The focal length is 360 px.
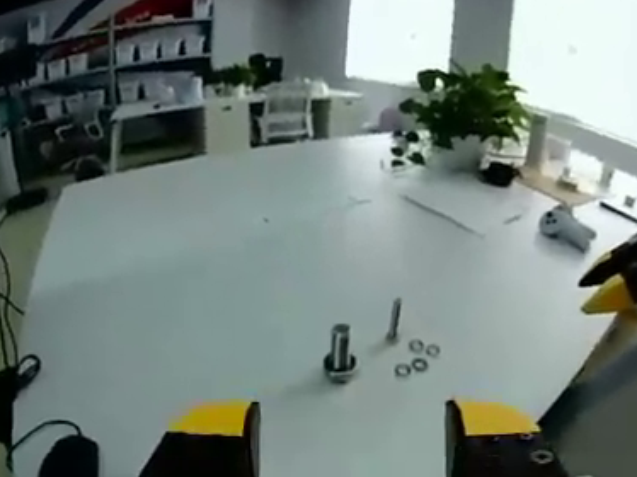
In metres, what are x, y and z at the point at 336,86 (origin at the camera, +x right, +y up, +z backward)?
(0.227, 2.131, -4.725)

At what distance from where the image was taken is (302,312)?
482mm

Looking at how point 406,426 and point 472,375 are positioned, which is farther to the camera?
point 472,375

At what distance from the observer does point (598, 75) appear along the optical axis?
175.6 centimetres

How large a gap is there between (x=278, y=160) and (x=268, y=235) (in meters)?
0.522

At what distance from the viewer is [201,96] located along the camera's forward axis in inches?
136.24

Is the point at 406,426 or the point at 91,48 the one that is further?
the point at 91,48

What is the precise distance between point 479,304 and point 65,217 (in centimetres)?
94.2

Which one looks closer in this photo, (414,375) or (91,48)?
(414,375)

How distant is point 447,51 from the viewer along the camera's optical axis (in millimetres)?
3035

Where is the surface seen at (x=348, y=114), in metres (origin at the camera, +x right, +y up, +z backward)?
(0.323, 1.393, -3.892)

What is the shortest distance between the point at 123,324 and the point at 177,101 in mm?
3452

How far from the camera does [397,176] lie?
102.8 centimetres

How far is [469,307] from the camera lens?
1.609ft

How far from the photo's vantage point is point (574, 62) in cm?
189.0

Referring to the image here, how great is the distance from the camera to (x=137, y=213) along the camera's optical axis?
77.1cm

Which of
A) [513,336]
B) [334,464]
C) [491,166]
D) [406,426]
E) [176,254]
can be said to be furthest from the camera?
[491,166]

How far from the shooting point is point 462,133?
103.5cm

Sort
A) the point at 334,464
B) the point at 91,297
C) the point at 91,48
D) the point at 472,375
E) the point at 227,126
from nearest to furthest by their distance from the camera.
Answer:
the point at 334,464 < the point at 472,375 < the point at 91,297 < the point at 227,126 < the point at 91,48

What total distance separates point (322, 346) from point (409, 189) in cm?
61.2

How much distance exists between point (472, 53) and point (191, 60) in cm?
399.3

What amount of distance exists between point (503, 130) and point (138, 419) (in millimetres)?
1205

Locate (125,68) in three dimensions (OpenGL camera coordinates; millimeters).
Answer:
(-2856, 2456, -4287)
